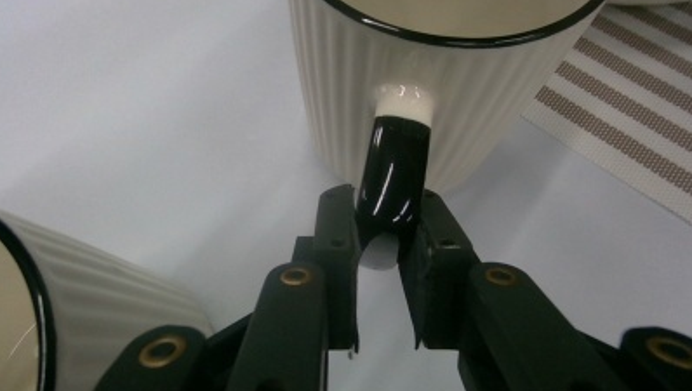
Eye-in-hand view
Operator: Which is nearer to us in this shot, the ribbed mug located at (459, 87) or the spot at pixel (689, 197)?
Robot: the ribbed mug located at (459, 87)
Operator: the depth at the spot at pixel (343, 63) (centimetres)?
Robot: 8.3 cm
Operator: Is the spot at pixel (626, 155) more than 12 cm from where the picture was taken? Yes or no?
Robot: yes
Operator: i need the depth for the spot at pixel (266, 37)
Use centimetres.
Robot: 22.0 cm
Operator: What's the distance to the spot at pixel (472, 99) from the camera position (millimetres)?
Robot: 100 mm
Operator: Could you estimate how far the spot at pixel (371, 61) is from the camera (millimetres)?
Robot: 77 mm
